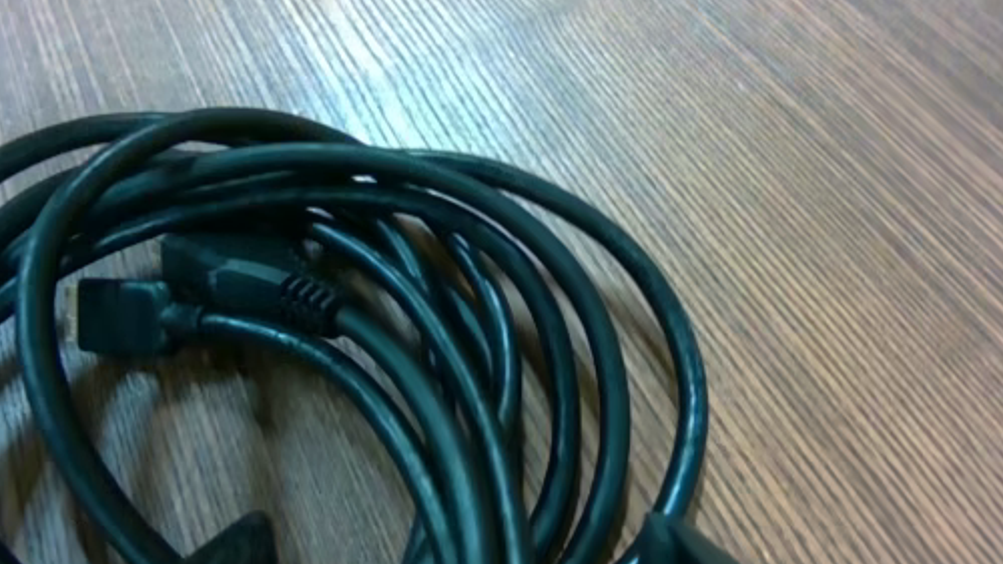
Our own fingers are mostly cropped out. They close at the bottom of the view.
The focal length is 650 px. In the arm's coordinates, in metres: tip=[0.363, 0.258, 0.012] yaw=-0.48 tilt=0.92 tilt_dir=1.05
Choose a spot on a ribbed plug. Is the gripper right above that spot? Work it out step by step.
Ribbed plug: at (265, 294)
Where the gripper would land: (465, 546)
Gap right in the picture ≈ -0.037 m
Gap up in the picture ≈ 0.044 m
Picture right, in the arm's axes = (cos(yaw), sin(yaw)) = (cos(-0.48), sin(-0.48)) = (0.887, -0.462)
Picture up, in the arm's axes = (-sin(yaw), cos(yaw)) = (0.462, 0.887)
Move = gap right × picture right + gap up × picture up = -0.037 × (0.887, -0.462) + 0.044 × (0.462, 0.887) = (-0.012, 0.056) m
New position = tip + move = (0.363, 0.258) + (-0.012, 0.056) = (0.351, 0.314) m
Length of the move = √((-0.012)² + 0.056²) = 0.057 m
Lined up (within 0.02 m)? 0.057 ≥ 0.02, so no
